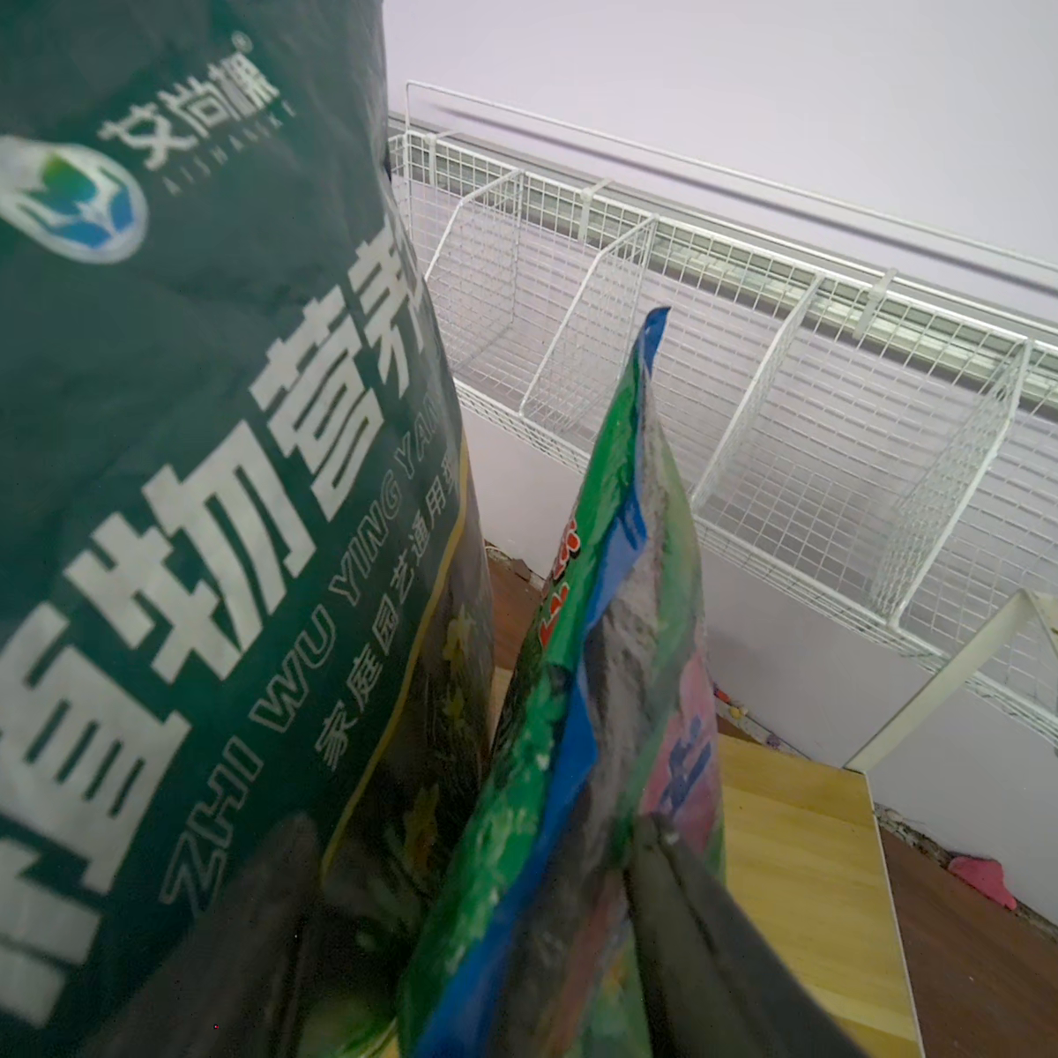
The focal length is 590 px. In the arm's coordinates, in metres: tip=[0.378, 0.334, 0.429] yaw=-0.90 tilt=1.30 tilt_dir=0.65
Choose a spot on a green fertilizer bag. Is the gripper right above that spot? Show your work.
Green fertilizer bag: at (56, 582)
Going straight down, the gripper lands at: (472, 852)
Gap right in the picture ≈ -0.054 m
Gap up in the picture ≈ 0.011 m
Picture right, in the arm's axes = (cos(yaw), sin(yaw)) = (cos(-0.90), sin(-0.90)) = (0.622, -0.783)
Picture up, in the arm's axes = (-sin(yaw), cos(yaw)) = (0.783, 0.622)
Move = gap right × picture right + gap up × picture up = -0.054 × (0.622, -0.783) + 0.011 × (0.783, 0.622) = (-0.025, 0.049) m
New position = tip + move = (0.378, 0.334) + (-0.025, 0.049) = (0.353, 0.383) m
Length of the move = √((-0.025)² + 0.049²) = 0.055 m
Lined up (within 0.02 m)? 0.055 ≥ 0.02, so no
